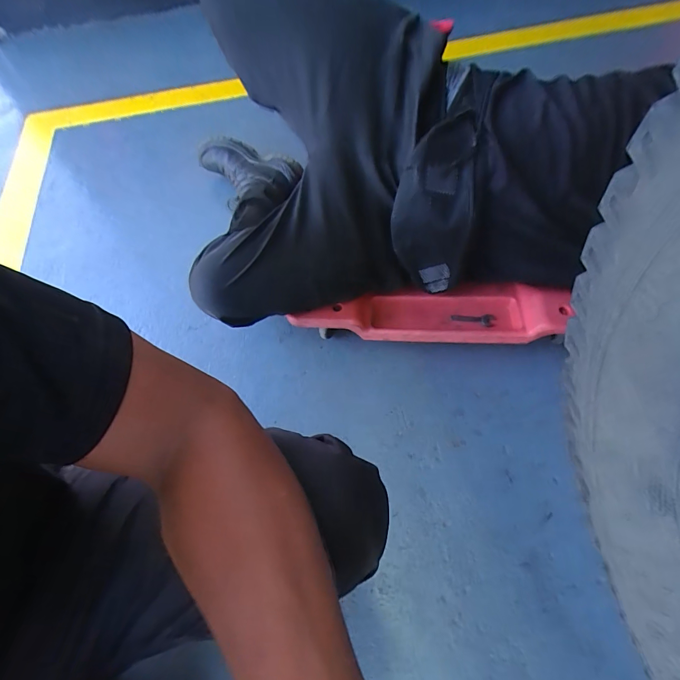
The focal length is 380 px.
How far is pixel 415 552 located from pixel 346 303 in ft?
1.399

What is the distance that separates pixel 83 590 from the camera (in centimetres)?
32.4

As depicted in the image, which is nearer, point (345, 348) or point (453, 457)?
point (453, 457)

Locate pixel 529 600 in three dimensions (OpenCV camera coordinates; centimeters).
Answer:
(28.5, 39.2, 56.8)

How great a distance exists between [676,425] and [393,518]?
1.466 feet

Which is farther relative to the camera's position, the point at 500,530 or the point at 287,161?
the point at 287,161

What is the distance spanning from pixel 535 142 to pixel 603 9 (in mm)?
1863

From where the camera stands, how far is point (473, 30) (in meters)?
1.735

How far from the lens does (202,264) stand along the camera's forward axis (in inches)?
23.69

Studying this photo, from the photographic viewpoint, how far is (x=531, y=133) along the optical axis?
1.874 feet

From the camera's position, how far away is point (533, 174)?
581 mm

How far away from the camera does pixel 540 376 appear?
2.317 feet

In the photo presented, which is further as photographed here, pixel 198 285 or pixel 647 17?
pixel 647 17

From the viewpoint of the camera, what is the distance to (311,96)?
66.2 cm

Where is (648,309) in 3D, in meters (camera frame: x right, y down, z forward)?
(0.206, -0.020, 0.251)

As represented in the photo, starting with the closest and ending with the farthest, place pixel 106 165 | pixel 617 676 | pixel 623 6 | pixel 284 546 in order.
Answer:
1. pixel 284 546
2. pixel 617 676
3. pixel 106 165
4. pixel 623 6

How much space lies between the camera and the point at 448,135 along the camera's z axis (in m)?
0.603

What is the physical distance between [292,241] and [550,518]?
0.611m

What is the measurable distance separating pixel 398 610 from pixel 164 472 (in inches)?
19.26

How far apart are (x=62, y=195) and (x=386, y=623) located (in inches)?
50.27

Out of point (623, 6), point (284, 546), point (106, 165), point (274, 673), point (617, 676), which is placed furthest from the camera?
point (623, 6)

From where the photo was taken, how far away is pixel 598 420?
1.080 feet

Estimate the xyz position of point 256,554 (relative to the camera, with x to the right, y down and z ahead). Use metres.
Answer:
(-0.046, 0.119, 0.210)
